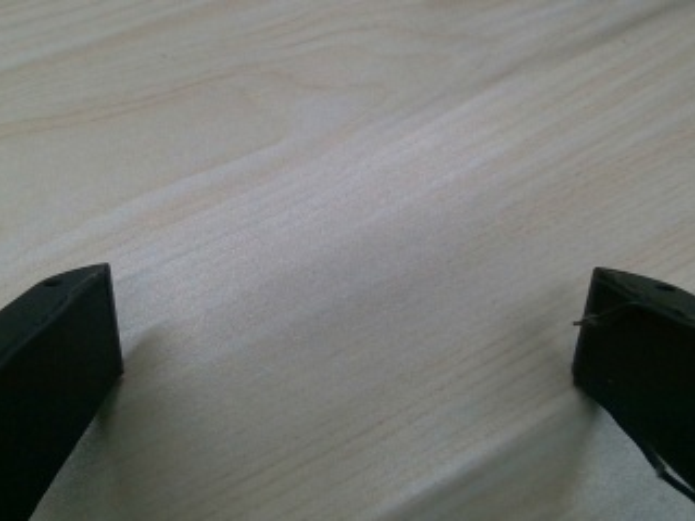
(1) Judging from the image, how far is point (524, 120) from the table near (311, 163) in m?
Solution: 0.062 m.
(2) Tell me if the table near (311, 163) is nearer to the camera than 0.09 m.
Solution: No.
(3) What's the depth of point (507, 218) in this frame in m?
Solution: 0.123 m.
